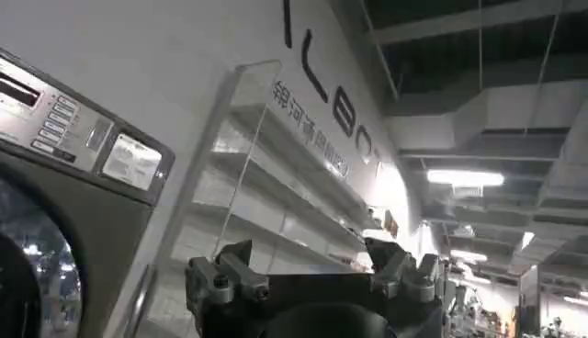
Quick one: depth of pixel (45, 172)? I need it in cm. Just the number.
49.2
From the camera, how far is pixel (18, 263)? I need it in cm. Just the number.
49.3
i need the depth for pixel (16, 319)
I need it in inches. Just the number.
20.2
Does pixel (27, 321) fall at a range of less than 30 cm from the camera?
No
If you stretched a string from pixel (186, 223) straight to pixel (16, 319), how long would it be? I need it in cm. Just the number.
123.6
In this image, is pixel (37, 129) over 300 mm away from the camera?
Yes
